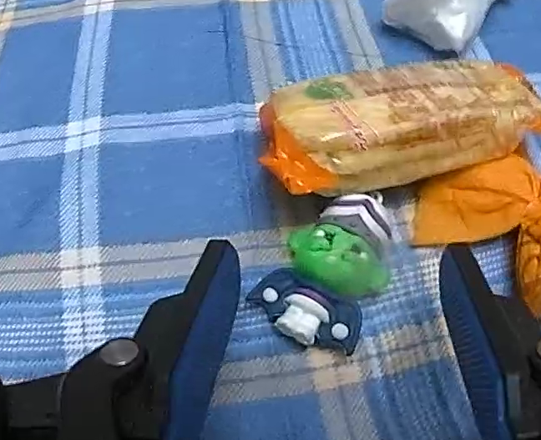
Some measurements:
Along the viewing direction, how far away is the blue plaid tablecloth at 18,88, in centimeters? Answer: 17.3 centimeters
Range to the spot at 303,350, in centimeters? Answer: 13.7 centimeters
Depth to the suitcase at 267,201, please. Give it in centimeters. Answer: This image doesn't seem to have a suitcase in it.
